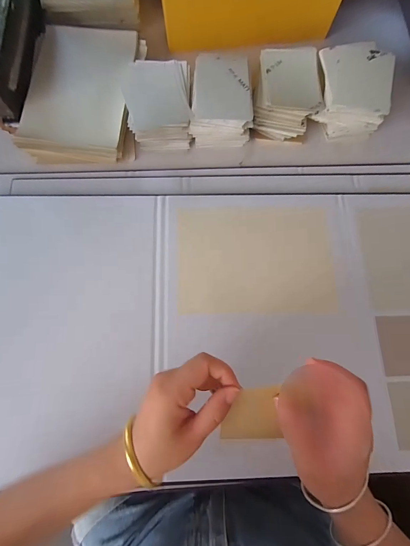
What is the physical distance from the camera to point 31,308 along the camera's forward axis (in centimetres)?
45.1

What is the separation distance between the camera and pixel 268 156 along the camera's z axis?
1.529 feet

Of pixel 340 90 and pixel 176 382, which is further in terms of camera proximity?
pixel 340 90

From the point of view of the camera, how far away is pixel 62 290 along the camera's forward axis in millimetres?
506

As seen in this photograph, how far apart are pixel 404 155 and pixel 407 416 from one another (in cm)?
43.0

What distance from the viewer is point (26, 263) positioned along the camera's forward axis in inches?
17.56

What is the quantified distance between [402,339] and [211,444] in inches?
16.98

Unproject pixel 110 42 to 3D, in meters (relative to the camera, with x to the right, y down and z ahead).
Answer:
(-0.162, -0.397, 0.471)

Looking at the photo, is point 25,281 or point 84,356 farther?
point 84,356

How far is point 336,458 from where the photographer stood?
0.734 ft

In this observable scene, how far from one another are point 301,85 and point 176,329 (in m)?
0.410

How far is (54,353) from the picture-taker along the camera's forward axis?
486 millimetres

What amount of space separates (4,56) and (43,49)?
2.95 inches

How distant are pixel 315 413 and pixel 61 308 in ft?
1.483

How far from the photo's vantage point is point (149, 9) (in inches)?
21.34

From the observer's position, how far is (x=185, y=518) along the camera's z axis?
35.8 centimetres

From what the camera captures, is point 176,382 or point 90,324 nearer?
point 176,382

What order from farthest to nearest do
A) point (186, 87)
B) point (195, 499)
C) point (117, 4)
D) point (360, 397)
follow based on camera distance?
point (117, 4), point (186, 87), point (195, 499), point (360, 397)

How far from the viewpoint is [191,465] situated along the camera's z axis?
338 mm

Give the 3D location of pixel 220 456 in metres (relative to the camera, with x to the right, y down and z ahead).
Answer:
(0.019, 0.231, 0.344)

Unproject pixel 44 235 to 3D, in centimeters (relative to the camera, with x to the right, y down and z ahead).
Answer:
(-27.7, -6.4, 47.3)

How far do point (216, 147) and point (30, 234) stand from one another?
1.125ft

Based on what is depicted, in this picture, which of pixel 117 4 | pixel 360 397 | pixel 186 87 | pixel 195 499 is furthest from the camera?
pixel 117 4
